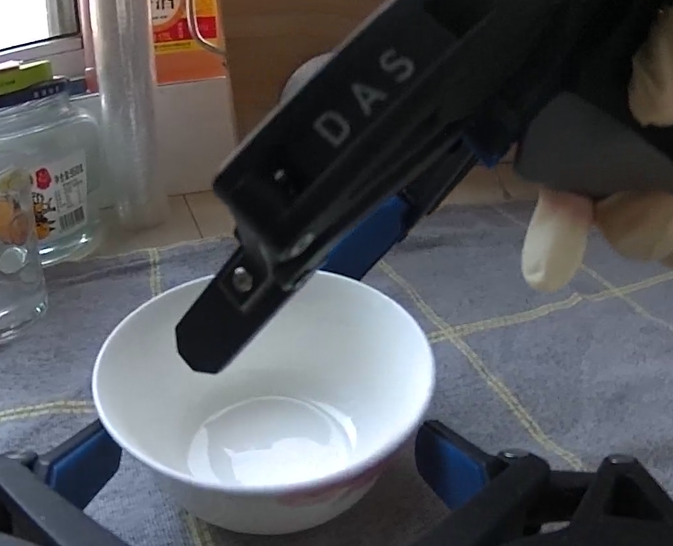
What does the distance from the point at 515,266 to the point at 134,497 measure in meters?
0.291

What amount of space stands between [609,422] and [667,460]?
0.125ft

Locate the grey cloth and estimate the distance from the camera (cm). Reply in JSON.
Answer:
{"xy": [572, 361], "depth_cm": 24.8}

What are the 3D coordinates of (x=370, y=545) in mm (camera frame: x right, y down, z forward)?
(14, 93, 149)

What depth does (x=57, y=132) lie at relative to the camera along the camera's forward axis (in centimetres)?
29.9

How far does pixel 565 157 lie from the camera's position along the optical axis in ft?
0.382

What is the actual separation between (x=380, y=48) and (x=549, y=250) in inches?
3.23

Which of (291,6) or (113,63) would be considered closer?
(113,63)

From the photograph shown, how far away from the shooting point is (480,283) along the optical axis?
318 mm

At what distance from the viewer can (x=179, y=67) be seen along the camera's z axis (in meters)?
0.404

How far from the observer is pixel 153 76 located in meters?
0.348

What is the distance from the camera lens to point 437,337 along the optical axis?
264 mm

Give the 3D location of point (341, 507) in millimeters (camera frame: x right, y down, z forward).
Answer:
(3, 68, 130)

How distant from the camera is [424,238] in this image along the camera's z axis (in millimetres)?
371

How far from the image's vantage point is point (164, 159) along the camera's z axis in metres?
0.437

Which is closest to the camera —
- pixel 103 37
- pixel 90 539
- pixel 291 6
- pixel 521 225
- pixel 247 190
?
pixel 90 539

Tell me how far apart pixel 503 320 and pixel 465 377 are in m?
0.063

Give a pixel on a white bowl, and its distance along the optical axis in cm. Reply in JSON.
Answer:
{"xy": [277, 394], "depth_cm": 18.7}

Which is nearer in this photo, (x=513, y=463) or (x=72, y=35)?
(x=513, y=463)

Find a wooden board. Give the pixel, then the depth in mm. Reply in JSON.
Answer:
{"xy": [309, 0], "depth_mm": 371}
